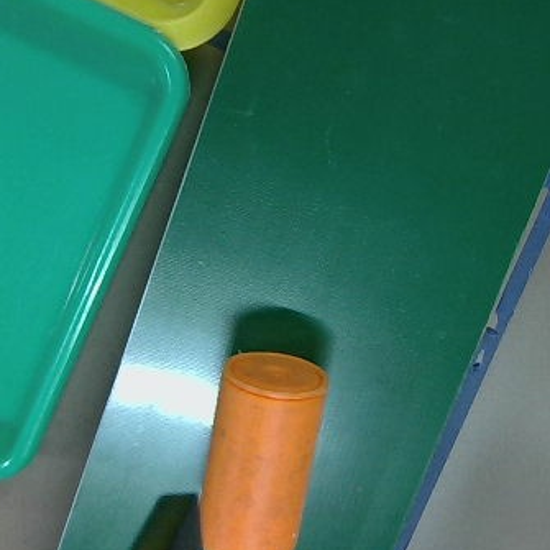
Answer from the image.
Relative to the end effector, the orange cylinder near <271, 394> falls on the left.
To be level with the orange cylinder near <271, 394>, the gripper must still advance 15.8 cm.
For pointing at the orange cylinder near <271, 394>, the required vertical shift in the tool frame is down.
